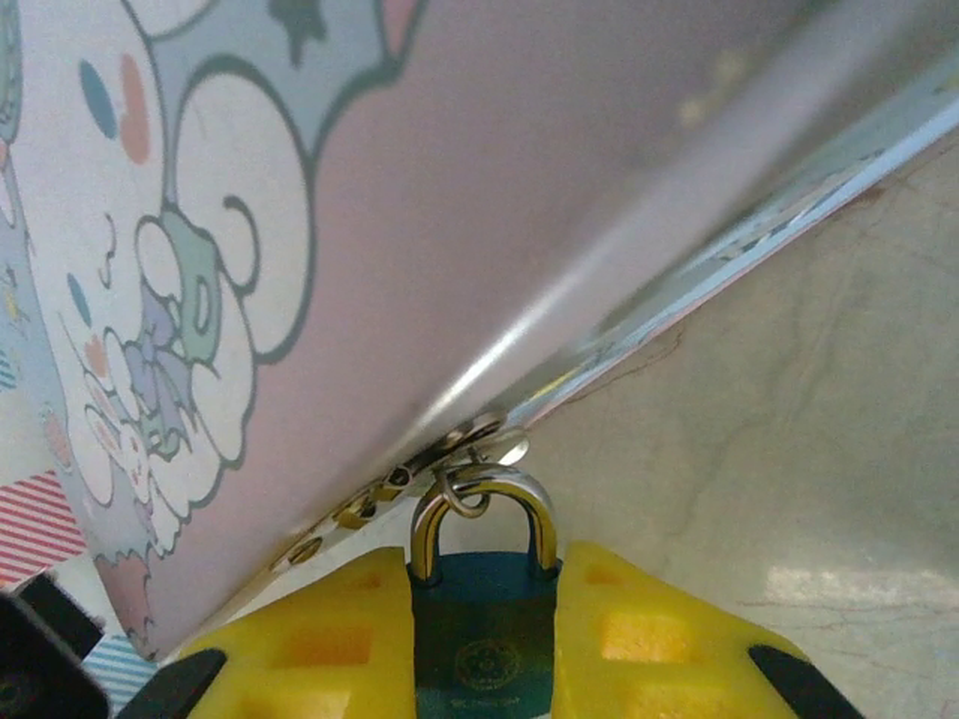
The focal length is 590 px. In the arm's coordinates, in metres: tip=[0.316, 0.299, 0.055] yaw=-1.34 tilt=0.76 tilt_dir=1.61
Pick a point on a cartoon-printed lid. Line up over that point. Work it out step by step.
Cartoon-printed lid: pixel (188, 258)
Spot straight below the gripper: (481, 583)
Offset right in the image ≈ -0.021 m
Offset up in the image ≈ 0.052 m
Image right, in the arm's axes = (cos(yaw), sin(yaw)) = (cos(-1.34), sin(-1.34)) = (0.229, -0.973)
Image up, in the arm's axes = (-sin(yaw), cos(yaw)) = (0.973, 0.229)
Move = offset right * image right + offset up * image up = -0.021 * (0.229, -0.973) + 0.052 * (0.973, 0.229) = (0.046, 0.032) m
Goal = tip + move = (0.316, 0.299) + (0.046, 0.032) = (0.362, 0.331) m
Length of the move = sqrt(0.046^2 + 0.032^2) = 0.056 m
Lined up to begin with (within 0.02 m)? 0.056 >= 0.02, so no
